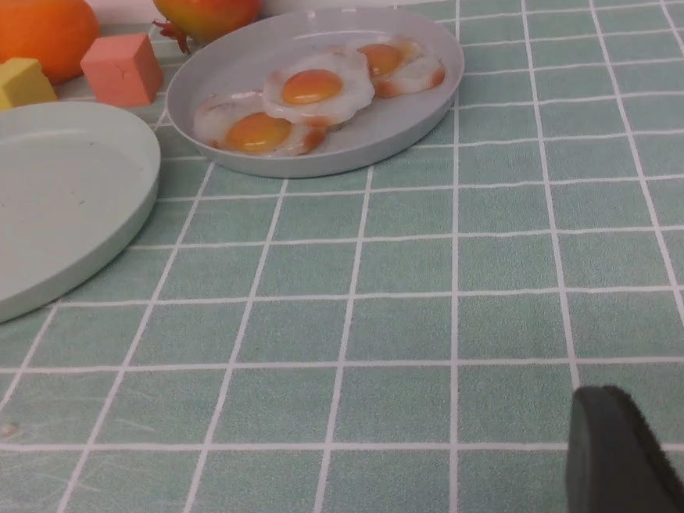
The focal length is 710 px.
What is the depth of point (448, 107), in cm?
42.0
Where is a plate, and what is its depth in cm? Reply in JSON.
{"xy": [229, 66], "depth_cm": 49.5}
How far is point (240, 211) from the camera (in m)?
0.39
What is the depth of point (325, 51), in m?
0.48
